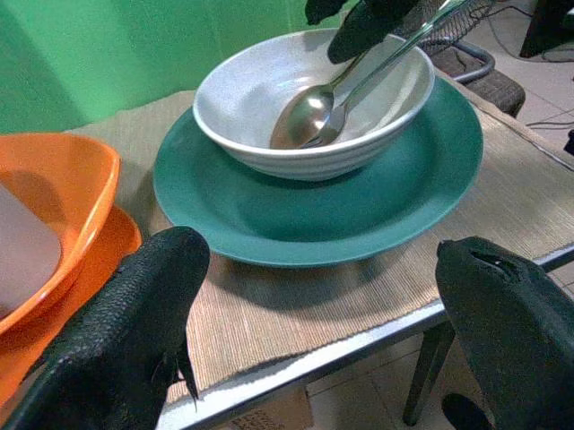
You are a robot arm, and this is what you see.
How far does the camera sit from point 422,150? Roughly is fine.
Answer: 10 in.
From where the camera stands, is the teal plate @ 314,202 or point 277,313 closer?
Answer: Point 277,313.
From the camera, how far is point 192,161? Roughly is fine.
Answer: 11 in.
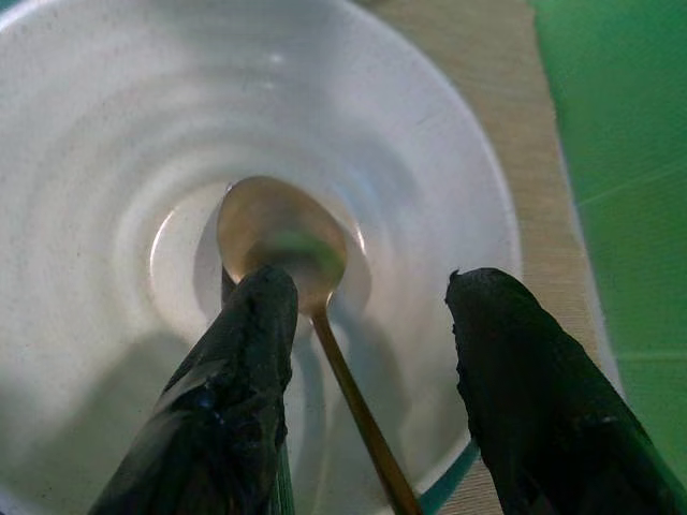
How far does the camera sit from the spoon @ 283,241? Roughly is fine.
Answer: 6 in.
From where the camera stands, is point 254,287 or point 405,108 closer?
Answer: Point 254,287.
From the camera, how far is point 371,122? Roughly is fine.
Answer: 6 in.
